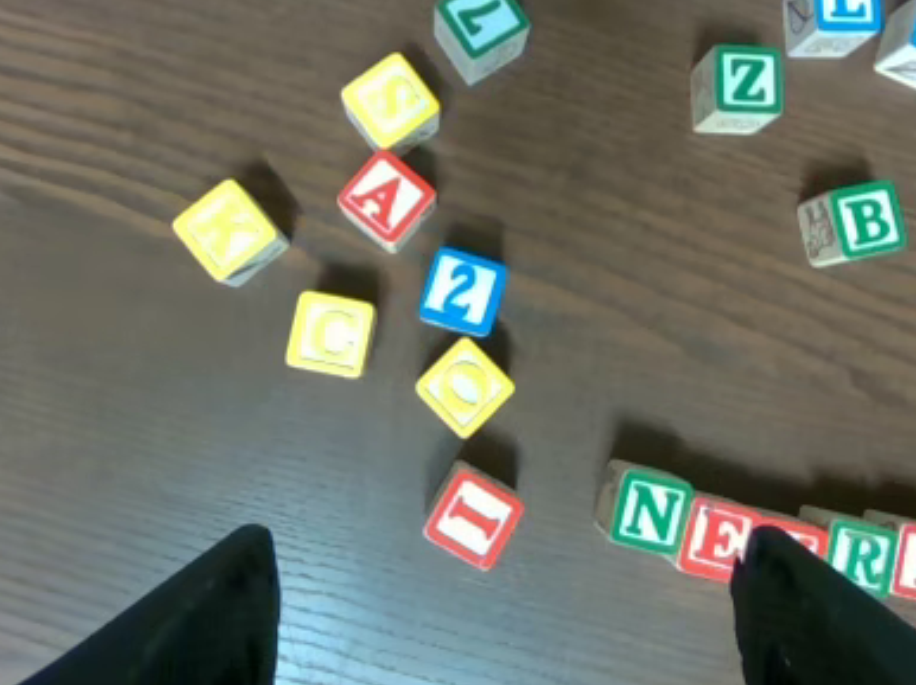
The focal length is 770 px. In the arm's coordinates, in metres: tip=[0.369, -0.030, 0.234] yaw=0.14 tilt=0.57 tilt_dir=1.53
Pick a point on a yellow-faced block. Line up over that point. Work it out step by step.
Yellow-faced block: pixel (466, 389)
Where the gripper would land: (433, 434)
Offset right in the image: about 0.012 m
Offset up in the image: about 0.020 m
Image right, in the arm's axes = (cos(yaw), sin(yaw)) = (cos(0.14), sin(0.14)) = (0.990, 0.140)
Image up, in the arm's axes = (-sin(yaw), cos(yaw)) = (-0.140, 0.990)
Move = offset right * image right + offset up * image up = 0.012 * (0.990, 0.140) + 0.020 * (-0.140, 0.990) = (0.009, 0.021) m
New position = tip + move = (0.369, -0.030) + (0.009, 0.021) = (0.378, -0.009) m
Length of the move = sqrt(0.009^2 + 0.021^2) = 0.023 m
Lined up to begin with (within 0.02 m)? 0.023 >= 0.02, so no
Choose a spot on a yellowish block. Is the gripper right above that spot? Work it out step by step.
Yellowish block: pixel (387, 98)
Where the gripper would land: (433, 434)
Offset right in the image: about -0.021 m
Offset up in the image: about 0.137 m
Image right, in the arm's axes = (cos(yaw), sin(yaw)) = (cos(0.14), sin(0.14)) = (0.990, 0.140)
Image up, in the arm's axes = (-sin(yaw), cos(yaw)) = (-0.140, 0.990)
Move = offset right * image right + offset up * image up = -0.021 * (0.990, 0.140) + 0.137 * (-0.140, 0.990) = (-0.040, 0.133) m
New position = tip + move = (0.369, -0.030) + (-0.040, 0.133) = (0.329, 0.103) m
Length of the move = sqrt((-0.040)^2 + 0.133^2) = 0.139 m
Lined up (within 0.02 m)? 0.139 >= 0.02, so no
